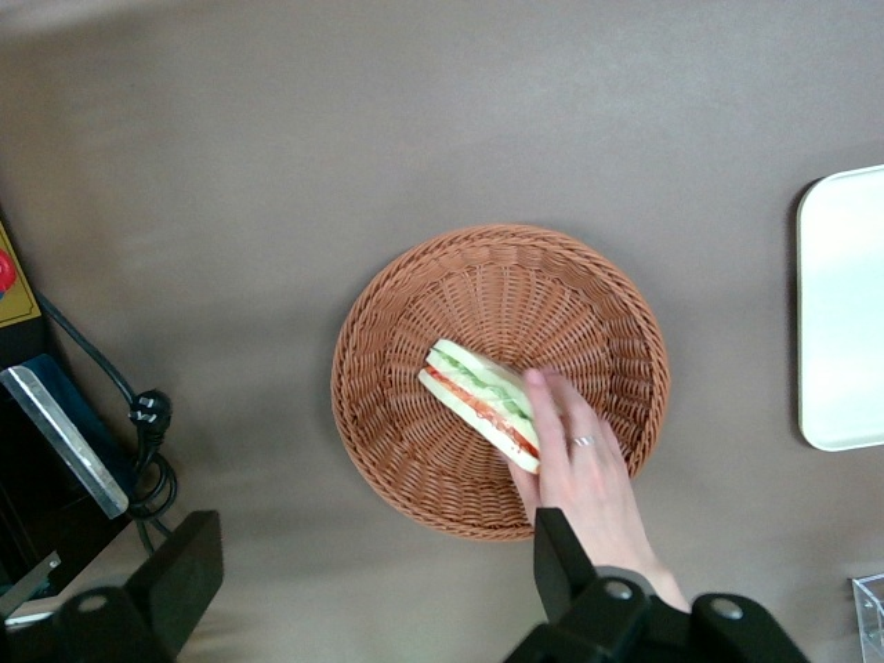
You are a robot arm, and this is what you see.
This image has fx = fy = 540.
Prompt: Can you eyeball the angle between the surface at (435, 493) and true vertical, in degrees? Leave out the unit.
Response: 31

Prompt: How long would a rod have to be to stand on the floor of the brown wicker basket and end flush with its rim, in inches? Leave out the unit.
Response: 1.7

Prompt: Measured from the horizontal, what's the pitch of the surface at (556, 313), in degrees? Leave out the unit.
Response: 5

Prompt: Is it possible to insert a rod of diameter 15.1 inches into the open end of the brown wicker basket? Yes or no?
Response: No

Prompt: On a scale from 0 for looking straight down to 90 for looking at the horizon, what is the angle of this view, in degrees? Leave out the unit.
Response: 15

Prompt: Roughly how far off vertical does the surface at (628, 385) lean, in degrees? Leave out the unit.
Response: 30

